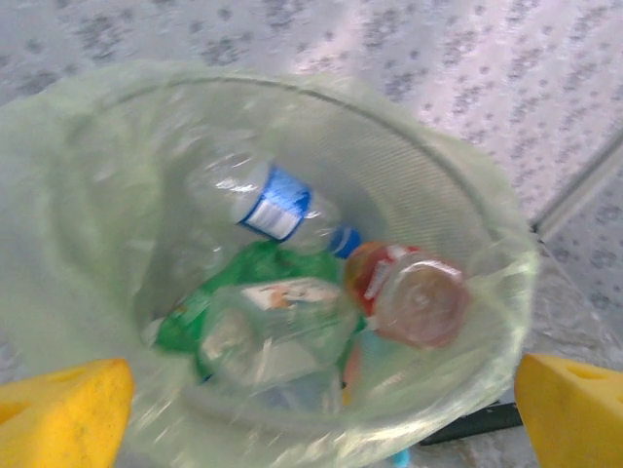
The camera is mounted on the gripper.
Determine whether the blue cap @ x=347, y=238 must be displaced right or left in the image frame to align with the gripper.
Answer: Left
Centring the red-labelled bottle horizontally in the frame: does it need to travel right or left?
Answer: Left
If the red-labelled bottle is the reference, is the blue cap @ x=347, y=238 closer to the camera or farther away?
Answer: Farther
